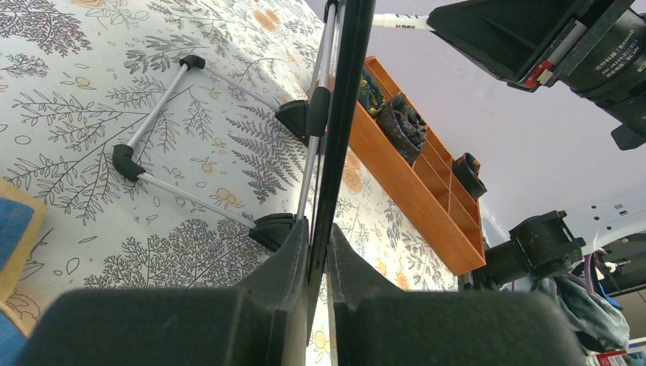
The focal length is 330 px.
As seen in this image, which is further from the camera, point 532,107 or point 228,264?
point 532,107

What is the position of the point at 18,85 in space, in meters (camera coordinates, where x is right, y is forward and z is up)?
(-0.180, 0.191, 0.060)

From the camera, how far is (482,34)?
252mm

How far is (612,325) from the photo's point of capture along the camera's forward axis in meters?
0.706

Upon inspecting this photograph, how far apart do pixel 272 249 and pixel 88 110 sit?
159 mm

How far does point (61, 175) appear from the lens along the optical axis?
18.2 cm

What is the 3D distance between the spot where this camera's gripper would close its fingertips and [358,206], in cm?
25.5

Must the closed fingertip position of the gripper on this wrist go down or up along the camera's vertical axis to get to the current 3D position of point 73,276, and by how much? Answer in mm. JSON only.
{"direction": "down", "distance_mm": 26}

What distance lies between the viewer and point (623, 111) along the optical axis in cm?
25.7

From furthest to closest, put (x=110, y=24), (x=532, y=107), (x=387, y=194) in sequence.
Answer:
(x=532, y=107)
(x=387, y=194)
(x=110, y=24)

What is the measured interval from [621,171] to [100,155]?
945mm

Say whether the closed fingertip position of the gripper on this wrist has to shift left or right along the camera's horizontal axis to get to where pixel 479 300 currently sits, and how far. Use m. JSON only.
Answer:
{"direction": "right", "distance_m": 0.018}

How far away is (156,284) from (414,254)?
0.334m

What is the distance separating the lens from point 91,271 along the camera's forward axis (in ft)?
0.551

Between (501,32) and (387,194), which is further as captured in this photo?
(387,194)

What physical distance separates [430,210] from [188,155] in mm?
335

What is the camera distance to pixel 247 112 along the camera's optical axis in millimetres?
342

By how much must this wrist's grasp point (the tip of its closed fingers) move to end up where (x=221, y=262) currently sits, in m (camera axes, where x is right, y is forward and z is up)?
(-0.070, 0.077, -0.034)

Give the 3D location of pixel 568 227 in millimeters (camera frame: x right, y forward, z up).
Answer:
(373, 495, -63)

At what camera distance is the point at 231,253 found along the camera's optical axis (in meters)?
0.236

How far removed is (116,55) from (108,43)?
0.011 meters

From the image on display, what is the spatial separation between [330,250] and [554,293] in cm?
79.0

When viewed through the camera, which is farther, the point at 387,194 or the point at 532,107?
the point at 532,107

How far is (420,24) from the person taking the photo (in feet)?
0.864

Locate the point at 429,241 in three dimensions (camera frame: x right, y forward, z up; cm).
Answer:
(15.5, 48.4, -8.1)

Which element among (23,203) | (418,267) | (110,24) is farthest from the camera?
(418,267)

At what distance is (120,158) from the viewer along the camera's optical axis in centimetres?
20.2
